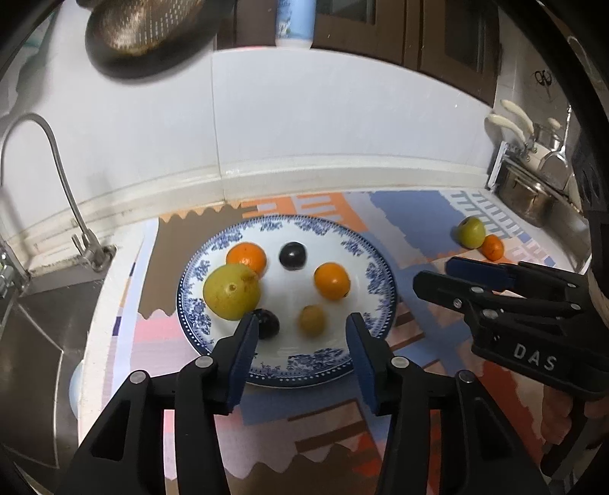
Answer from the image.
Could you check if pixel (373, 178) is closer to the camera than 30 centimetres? No
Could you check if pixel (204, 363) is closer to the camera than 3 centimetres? No
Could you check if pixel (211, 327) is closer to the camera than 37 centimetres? Yes
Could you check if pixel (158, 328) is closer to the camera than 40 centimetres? Yes
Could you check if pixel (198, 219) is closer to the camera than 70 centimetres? Yes
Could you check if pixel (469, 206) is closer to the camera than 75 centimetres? Yes
